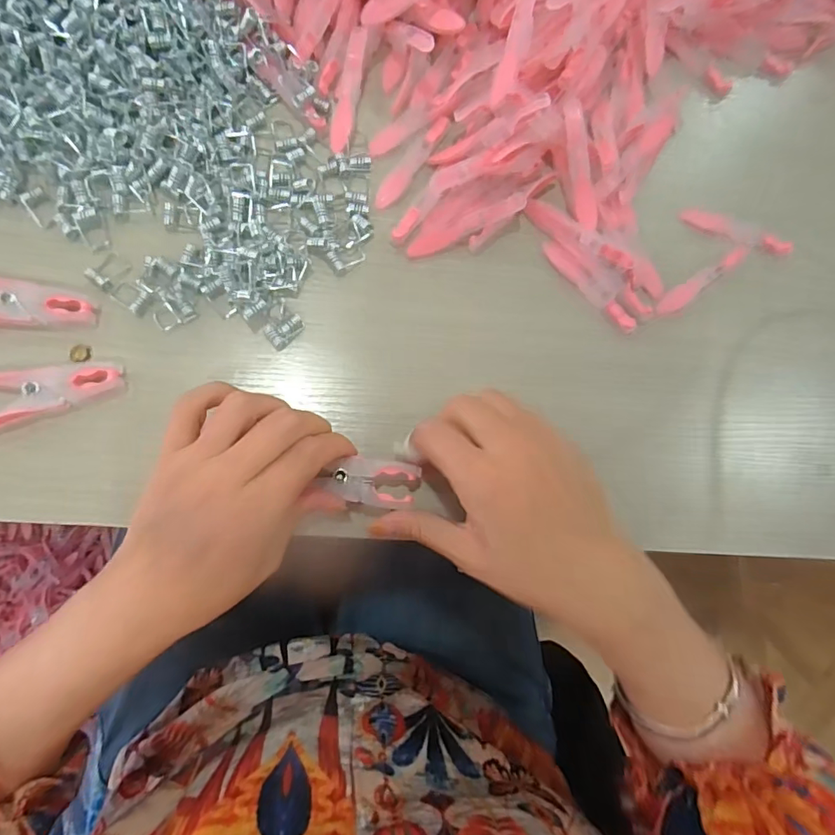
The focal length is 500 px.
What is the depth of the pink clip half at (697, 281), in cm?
33.6
